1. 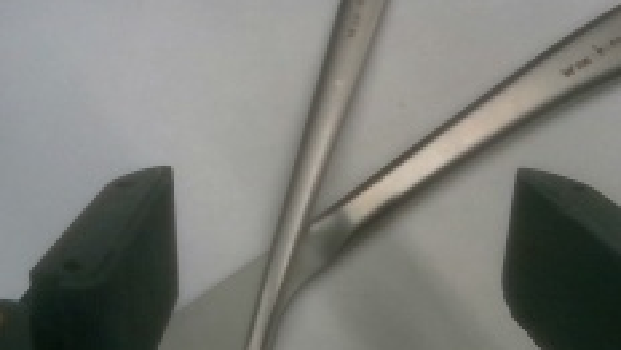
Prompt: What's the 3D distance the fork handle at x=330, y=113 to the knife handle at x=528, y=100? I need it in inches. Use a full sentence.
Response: The knife handle at x=528, y=100 lies at a distance from the fork handle at x=330, y=113 of about 2.0 in.

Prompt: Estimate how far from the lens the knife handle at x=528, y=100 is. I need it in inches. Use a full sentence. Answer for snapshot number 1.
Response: The knife handle at x=528, y=100 is at a depth of 6.0 in.

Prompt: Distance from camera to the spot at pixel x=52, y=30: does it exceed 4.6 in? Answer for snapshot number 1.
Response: Yes

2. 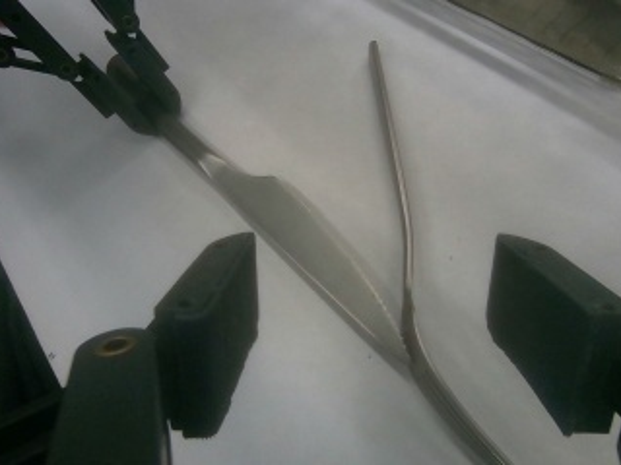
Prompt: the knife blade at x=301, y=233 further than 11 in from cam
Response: No

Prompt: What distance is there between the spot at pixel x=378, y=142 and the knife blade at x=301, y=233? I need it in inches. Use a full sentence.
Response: As the crow flies, the spot at pixel x=378, y=142 to the knife blade at x=301, y=233 is 2.2 in.

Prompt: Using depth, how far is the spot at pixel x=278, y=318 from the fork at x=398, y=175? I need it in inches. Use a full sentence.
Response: The straight-line distance between the spot at pixel x=278, y=318 and the fork at x=398, y=175 is 3.1 in.

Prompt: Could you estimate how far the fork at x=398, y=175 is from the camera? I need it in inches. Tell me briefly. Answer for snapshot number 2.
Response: The depth of the fork at x=398, y=175 is 7.1 in.

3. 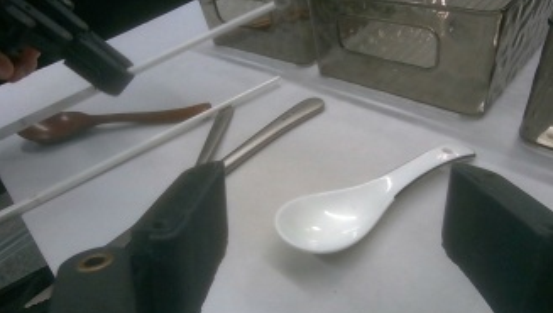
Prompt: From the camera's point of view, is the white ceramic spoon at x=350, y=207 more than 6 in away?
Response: Yes

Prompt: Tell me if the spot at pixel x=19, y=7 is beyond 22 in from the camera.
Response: No

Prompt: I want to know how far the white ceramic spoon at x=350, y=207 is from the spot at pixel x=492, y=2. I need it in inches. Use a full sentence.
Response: Measured in 3D, the distance from the white ceramic spoon at x=350, y=207 to the spot at pixel x=492, y=2 is 12.7 in.

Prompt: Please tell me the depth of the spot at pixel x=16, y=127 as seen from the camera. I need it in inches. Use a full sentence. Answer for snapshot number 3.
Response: The z-distance from the camera to the spot at pixel x=16, y=127 is 12.9 in.

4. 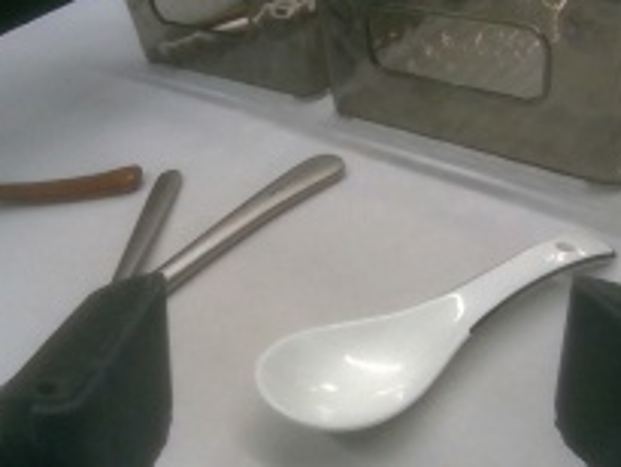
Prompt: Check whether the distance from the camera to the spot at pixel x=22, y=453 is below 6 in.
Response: Yes

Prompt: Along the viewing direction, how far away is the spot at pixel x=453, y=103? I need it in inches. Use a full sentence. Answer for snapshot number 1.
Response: The camera is separated from the spot at pixel x=453, y=103 by 6.2 in.

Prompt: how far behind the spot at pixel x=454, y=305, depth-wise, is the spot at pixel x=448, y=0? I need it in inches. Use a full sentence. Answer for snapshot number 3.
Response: Subtracting the depth of the spot at pixel x=454, y=305 from that of the spot at pixel x=448, y=0 gives 9.7 in.

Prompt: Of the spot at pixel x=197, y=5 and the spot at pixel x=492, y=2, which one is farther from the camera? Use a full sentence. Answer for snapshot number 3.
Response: From the camera's viewpoint, the farther of the spot at pixel x=492, y=2 and the spot at pixel x=197, y=5 is the spot at pixel x=197, y=5.

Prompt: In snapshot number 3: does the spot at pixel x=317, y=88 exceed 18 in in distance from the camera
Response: No

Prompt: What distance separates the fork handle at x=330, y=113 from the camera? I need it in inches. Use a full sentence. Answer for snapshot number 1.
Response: Relative to the camera, the fork handle at x=330, y=113 sits at a depth of 6.2 in.

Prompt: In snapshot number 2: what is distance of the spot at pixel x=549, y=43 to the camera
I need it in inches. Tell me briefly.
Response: The spot at pixel x=549, y=43 sits 7.3 in from the camera.

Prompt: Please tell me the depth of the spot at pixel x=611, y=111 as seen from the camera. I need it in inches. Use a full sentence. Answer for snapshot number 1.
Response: The range from the camera to the spot at pixel x=611, y=111 is 6.0 in.

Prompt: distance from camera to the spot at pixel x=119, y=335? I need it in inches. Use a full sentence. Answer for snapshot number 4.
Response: Measured from the camera, the spot at pixel x=119, y=335 is 3.1 in away.

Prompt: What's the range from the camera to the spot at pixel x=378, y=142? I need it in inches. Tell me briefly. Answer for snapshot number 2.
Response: The depth of the spot at pixel x=378, y=142 is 7.5 in.

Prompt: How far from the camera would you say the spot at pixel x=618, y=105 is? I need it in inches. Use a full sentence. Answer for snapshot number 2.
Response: From the look of it, the spot at pixel x=618, y=105 is 6.8 in from the camera.

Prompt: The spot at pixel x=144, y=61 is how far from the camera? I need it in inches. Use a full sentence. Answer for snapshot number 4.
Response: Along the camera's viewing axis, the spot at pixel x=144, y=61 is 17.3 in out.

